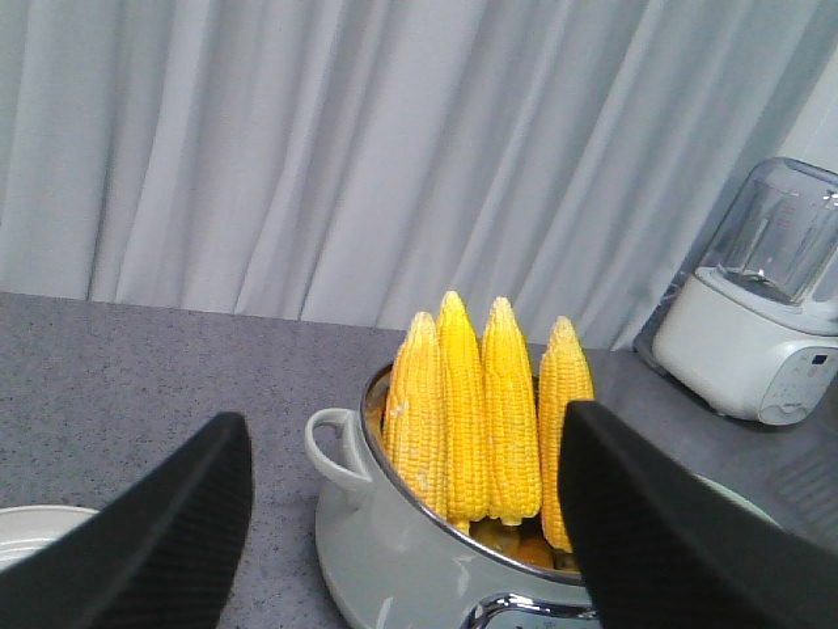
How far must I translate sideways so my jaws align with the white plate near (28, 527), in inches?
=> Left by 9.4 in
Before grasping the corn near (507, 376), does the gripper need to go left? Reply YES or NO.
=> NO
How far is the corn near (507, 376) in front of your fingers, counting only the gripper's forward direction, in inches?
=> 14.2 in
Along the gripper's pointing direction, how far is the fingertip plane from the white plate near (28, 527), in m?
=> 0.238 m
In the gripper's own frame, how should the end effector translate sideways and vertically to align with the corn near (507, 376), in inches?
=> Right by 3.5 in; down by 7.5 in
